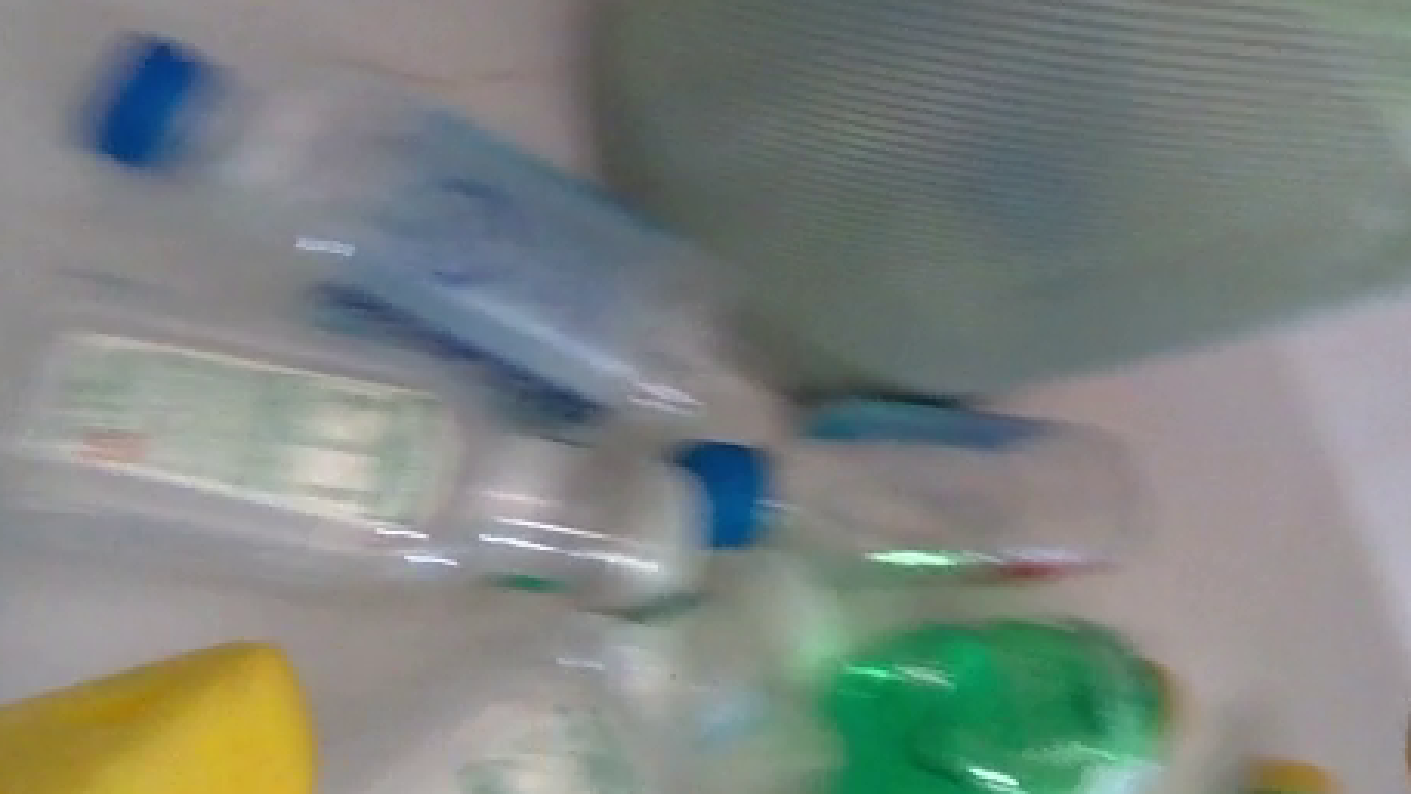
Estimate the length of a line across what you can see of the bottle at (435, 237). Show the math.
Actual size ~ 16.3 cm
Endpoints: (105, 65), (704, 378)
Size in the image = sqrt((704 - 105)**2 + (378 - 65)**2) = 676 px
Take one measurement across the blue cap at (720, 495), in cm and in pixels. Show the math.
Actual size ~ 2.9 cm
Endpoints: (720, 443), (720, 548)
Size in the image = 548 - 443 = 105 px
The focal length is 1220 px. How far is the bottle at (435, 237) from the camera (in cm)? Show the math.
Depth = focal length * actual size / size in the image = 1220 * 16.3 / 676 = 29.4 cm
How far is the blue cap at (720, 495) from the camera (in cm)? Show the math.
Depth = focal length * actual size / size in the image = 1220 * 2.9 / 105 = 33.7 cm
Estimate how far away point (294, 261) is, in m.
0.29
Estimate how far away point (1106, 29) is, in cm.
22.2
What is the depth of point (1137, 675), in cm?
37.3
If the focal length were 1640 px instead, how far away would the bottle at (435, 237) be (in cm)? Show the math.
Depth = focal length * actual size / size in the image = 1640 * 16.3 / 676 = 39.5 cm
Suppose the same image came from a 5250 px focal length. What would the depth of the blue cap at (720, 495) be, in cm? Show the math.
Depth = focal length * actual size / size in the image = 5250 * 2.9 / 105 = 145.0 cm
